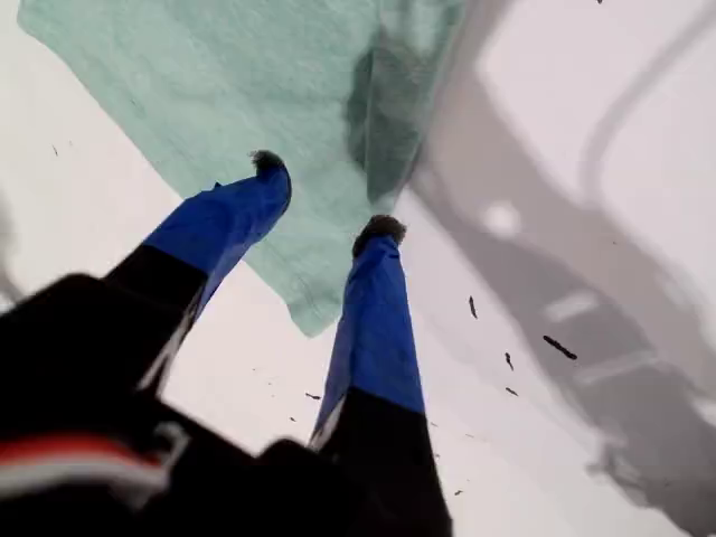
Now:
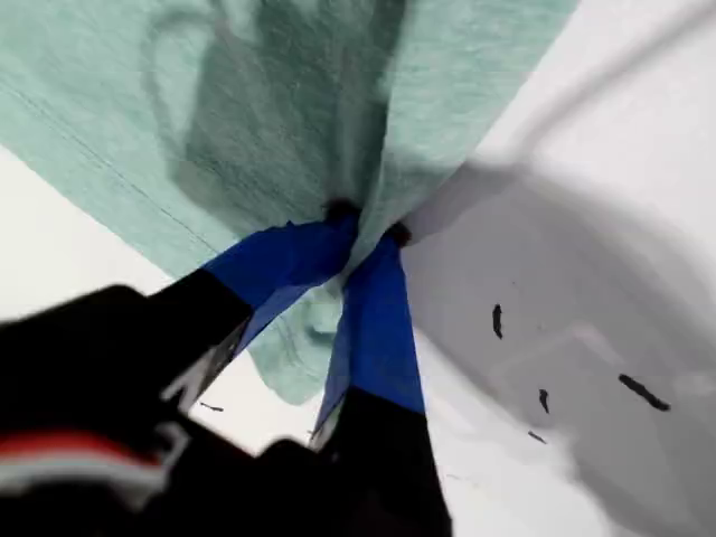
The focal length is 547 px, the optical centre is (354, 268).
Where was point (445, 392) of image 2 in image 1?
[453, 362]
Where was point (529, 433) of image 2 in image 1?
[506, 389]
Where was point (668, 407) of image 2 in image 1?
[576, 357]
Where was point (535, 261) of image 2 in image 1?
[489, 265]
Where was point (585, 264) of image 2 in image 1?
[513, 265]
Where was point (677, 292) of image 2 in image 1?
[560, 278]
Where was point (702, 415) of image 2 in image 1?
[596, 362]
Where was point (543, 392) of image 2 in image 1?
[507, 354]
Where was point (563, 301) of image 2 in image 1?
[507, 289]
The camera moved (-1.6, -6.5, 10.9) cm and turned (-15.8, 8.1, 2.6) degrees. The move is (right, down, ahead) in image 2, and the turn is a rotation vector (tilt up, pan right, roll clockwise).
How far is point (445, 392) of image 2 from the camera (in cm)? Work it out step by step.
Same point in image 1: (453, 362)
Lens distortion: small
Without the rotation = (453, 362) rotated by (15.8, -8.1, -2.6) degrees = (374, 207)
Shift in y = 207 - 392 = -185 px
Pixels from centre = 207 - 268 = -61 px
Depth = (focal length * move down - pixels from centre * move ahead) / shift = (547 * (-6.5) - (-61) * 10.9) / (-185) = (-3555.5 - (-664.9)) / (-185) = -2890.6 / (-185) = 15.6 cm
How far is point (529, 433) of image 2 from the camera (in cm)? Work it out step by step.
Same point in image 1: (506, 389)
Lens distortion: small
Without the rotation = (506, 389) rotated by (15.8, -8.1, -2.6) degrees = (424, 230)
Shift in y = 230 - 433 = -203 px
Pixels from centre = 230 - 268 = -38 px
Depth = (focal length * move down - pixels from centre * move ahead) / shift = (547 * (-6.5) - (-38) * 10.9) / (-203) = (-3555.5 - (-414.2)) / (-203) = -3141.3 / (-203) = 15.5 cm
